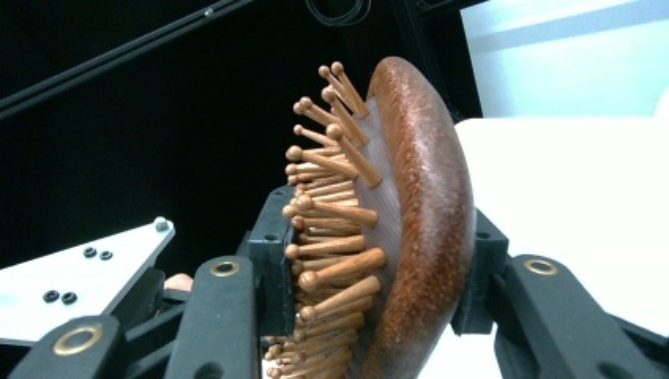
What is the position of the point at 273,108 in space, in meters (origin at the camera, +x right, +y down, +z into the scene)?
(-0.225, -0.303, 1.283)

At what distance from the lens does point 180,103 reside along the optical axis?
3.603 feet

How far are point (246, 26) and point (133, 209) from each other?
717mm

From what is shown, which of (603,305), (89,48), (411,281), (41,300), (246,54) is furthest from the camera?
(246,54)

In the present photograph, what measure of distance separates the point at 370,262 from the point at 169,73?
1173 mm

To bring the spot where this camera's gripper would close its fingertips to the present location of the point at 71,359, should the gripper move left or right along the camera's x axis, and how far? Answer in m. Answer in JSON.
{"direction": "left", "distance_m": 0.051}

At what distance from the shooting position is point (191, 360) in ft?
0.173

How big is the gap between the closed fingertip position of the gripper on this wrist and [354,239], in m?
0.026

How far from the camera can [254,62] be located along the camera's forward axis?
3.973 ft

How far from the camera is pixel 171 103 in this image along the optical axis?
108.3 centimetres

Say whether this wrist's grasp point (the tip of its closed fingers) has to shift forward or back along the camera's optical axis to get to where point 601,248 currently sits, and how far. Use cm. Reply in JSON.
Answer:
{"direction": "forward", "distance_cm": 15.2}

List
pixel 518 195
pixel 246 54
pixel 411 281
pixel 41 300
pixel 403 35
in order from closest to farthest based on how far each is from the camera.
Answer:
1. pixel 411 281
2. pixel 41 300
3. pixel 518 195
4. pixel 246 54
5. pixel 403 35

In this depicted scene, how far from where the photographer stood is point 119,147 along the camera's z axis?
103.2 centimetres

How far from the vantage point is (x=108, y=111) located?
99.6 centimetres

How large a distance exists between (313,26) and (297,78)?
20.8cm

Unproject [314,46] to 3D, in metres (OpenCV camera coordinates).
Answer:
(-0.074, -0.555, 1.333)

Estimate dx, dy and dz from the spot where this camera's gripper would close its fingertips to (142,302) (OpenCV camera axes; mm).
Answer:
(-102, 49, 54)

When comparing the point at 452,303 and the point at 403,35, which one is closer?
the point at 452,303

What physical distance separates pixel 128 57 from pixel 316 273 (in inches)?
44.78

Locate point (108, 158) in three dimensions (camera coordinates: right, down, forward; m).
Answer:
(-0.679, -0.092, 1.025)

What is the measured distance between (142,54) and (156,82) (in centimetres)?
8.5

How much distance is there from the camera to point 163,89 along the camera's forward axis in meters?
1.062

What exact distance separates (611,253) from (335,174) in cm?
26.6

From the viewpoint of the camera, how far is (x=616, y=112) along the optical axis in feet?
4.061

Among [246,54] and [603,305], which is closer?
[603,305]

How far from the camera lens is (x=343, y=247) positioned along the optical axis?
3.40 inches
